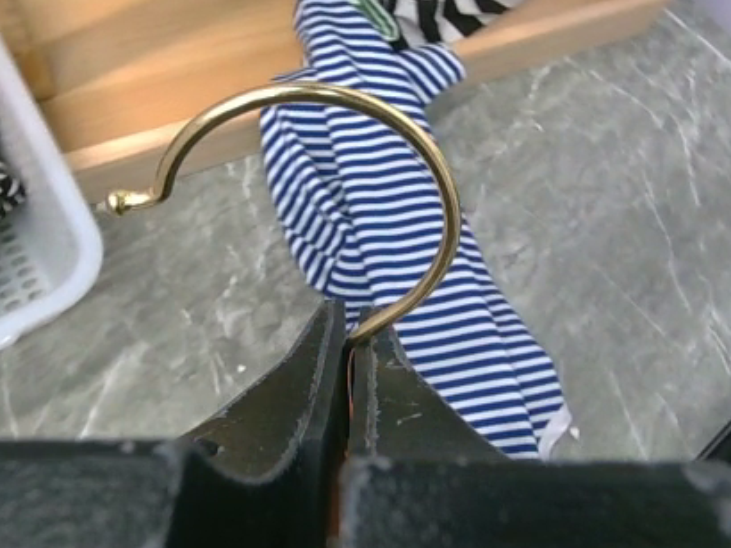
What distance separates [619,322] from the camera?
550 mm

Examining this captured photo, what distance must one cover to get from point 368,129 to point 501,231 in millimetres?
143

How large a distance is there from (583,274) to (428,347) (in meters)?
0.170

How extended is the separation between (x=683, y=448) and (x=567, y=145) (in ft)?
0.871

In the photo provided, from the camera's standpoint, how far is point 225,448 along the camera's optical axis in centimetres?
7.6

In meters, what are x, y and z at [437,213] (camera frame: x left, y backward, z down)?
(-0.052, -0.496, -0.044)

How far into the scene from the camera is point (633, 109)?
63.3 cm

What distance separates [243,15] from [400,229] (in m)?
0.258

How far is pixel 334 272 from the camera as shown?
0.487 m

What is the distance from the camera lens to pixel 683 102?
0.645 meters

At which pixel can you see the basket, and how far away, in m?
[43, 206], 0.444 m

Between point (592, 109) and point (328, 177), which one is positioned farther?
point (592, 109)

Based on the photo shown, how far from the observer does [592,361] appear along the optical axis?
53.4 cm

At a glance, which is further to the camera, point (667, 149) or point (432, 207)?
point (667, 149)

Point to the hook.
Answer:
(446, 199)

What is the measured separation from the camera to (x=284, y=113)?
0.496 m

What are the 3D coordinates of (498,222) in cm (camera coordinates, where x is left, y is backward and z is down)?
(-10.9, -56.6, -4.2)

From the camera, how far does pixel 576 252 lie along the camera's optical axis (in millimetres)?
567

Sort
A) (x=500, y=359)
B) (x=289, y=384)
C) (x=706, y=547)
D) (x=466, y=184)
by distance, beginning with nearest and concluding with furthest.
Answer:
(x=706, y=547), (x=289, y=384), (x=500, y=359), (x=466, y=184)
